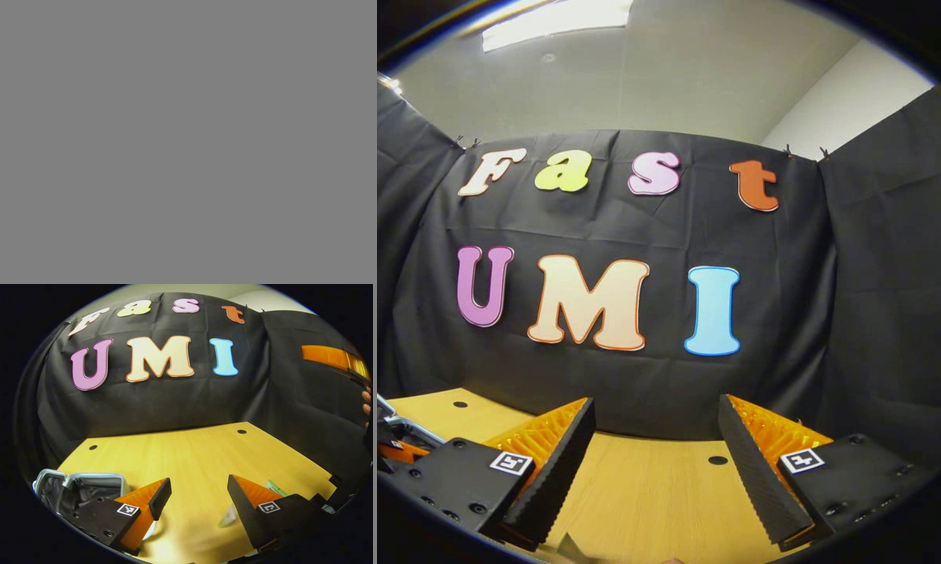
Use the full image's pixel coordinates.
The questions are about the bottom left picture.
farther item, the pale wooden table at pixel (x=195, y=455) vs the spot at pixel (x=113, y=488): pale wooden table at pixel (x=195, y=455)
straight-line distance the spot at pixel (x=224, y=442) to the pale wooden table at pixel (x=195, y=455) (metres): 0.16
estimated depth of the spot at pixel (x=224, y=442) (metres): 0.53
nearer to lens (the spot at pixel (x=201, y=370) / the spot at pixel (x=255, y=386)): spot at pixel (x=201, y=370)
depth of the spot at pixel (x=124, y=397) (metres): 0.57
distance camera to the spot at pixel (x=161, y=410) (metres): 0.64
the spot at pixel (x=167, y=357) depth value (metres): 0.54
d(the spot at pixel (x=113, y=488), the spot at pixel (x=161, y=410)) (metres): 0.48
